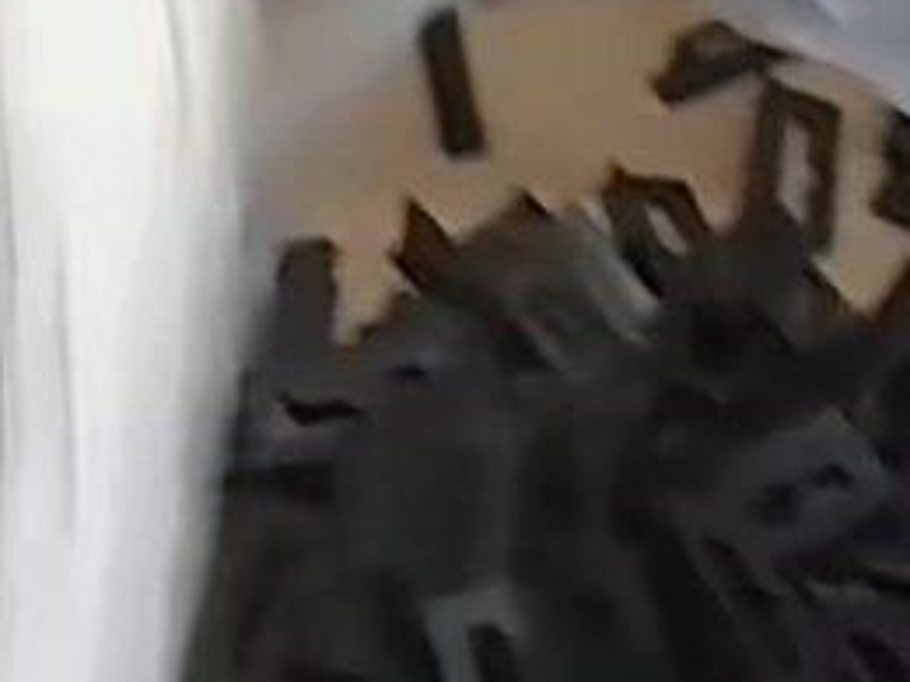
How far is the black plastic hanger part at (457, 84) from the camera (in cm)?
51.6
